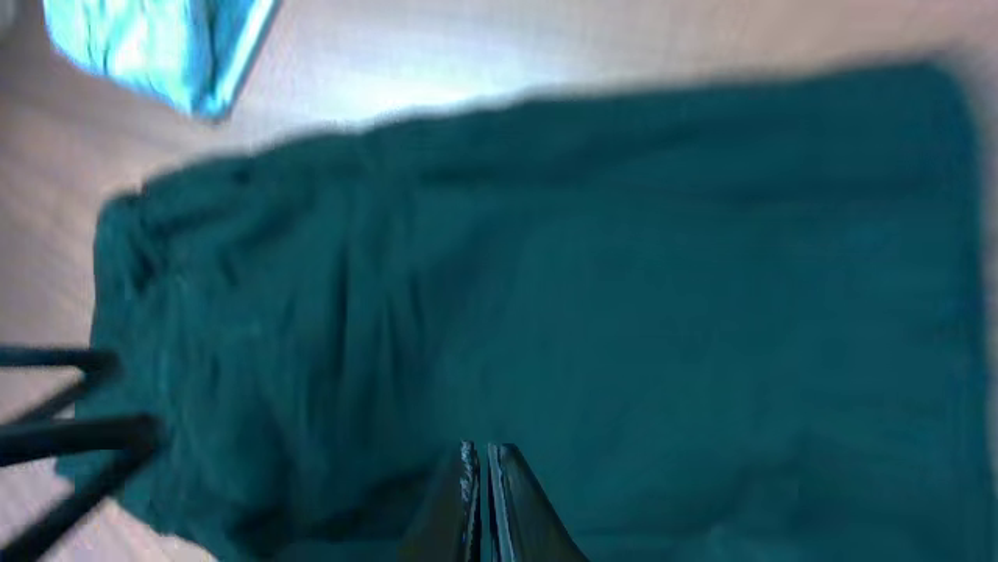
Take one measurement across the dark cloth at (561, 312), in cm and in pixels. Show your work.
Physical size ≈ 50.6 cm
Edge pixels: (95, 312), (984, 312)
Apparent size = 984 − 95 = 889 px
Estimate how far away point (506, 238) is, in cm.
26.9
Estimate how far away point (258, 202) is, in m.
0.301
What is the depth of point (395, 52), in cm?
33.2
